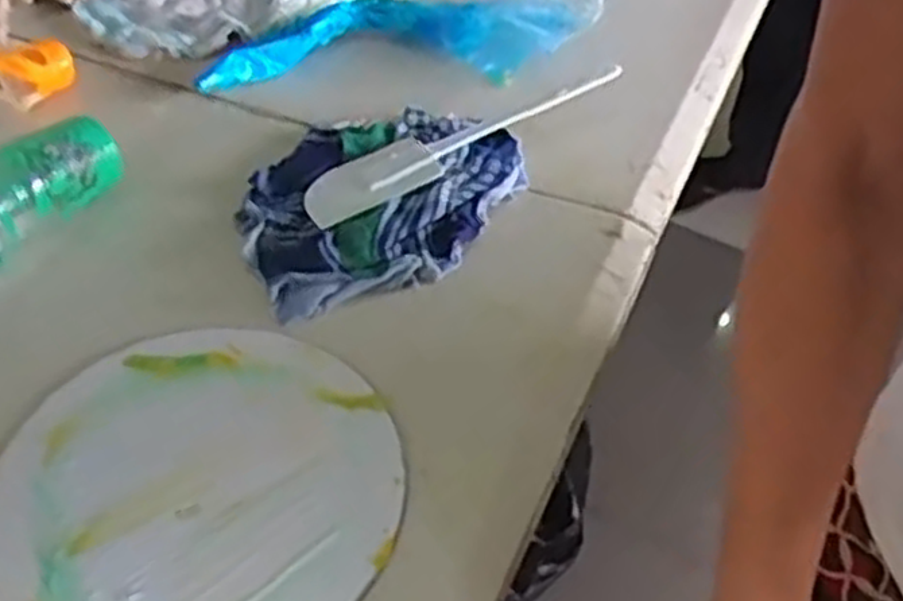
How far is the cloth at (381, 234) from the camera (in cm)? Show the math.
Opposite edges: (243, 243), (524, 160)
Actual size ≈ 17.7 cm
Size in pixels = sqrt((524 - 243)^2 + (243 - 160)^2) = 293 px
Focal length ≈ 970 px
Depth = focal length * actual size / size in pixels = 970 * 17.7 / 293 = 58.6 cm
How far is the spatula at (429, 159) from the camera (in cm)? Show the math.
Opposite edges: (306, 209), (622, 70)
Actual size ≈ 21.5 cm
Size in pixels = sqrt((622 - 306)^2 + (209 - 70)^2) = 345 px
Depth = focal length * actual size / size in pixels = 970 * 21.5 / 345 = 60.4 cm
